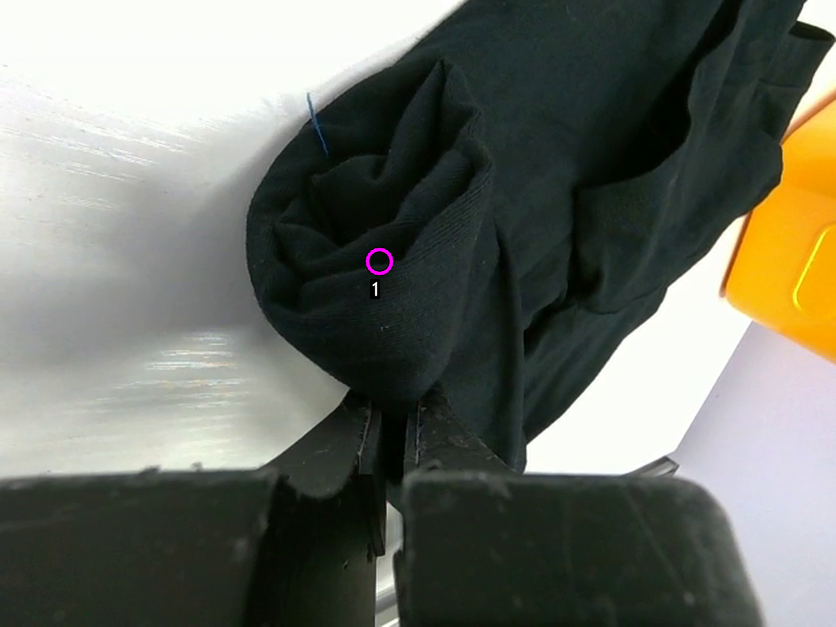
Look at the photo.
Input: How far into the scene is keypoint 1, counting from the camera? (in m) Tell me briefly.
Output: That's 0.123 m.
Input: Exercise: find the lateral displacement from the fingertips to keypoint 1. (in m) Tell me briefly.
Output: It's 0.004 m to the left.
